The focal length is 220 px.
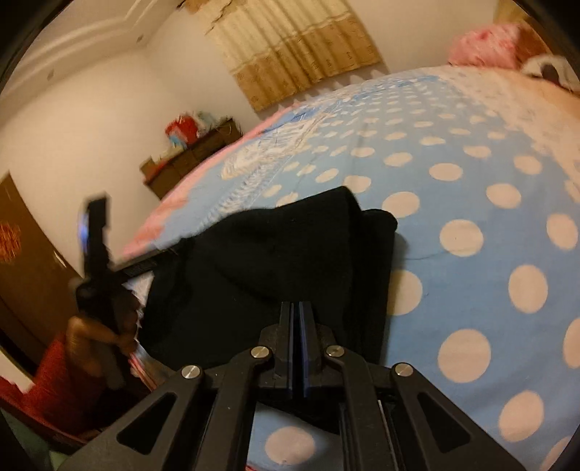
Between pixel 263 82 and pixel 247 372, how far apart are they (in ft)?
8.652

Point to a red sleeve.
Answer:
[61,380]

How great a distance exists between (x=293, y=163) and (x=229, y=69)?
2.536 meters

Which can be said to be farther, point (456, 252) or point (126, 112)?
point (126, 112)

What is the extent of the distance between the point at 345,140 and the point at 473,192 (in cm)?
24.2

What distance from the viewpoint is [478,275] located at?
8.9 centimetres

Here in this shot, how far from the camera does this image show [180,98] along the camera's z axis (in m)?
2.279

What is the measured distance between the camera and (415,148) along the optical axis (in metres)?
0.198

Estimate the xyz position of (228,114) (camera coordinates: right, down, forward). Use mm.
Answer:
(-821, -1741, 2390)

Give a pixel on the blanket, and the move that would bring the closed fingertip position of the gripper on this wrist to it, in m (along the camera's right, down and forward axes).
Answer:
(471,181), offset (0.138, -0.091, -0.003)

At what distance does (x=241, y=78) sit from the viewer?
1.920 meters

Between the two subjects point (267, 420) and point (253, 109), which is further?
point (253, 109)

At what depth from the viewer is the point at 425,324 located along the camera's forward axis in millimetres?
91

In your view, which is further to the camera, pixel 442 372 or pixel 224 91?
pixel 224 91

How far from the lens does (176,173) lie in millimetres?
1829

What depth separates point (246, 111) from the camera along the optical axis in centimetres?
229.8

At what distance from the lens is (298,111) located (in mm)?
877

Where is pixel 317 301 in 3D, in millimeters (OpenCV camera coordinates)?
(13, 26, 112)

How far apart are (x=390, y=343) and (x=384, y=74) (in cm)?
233.7
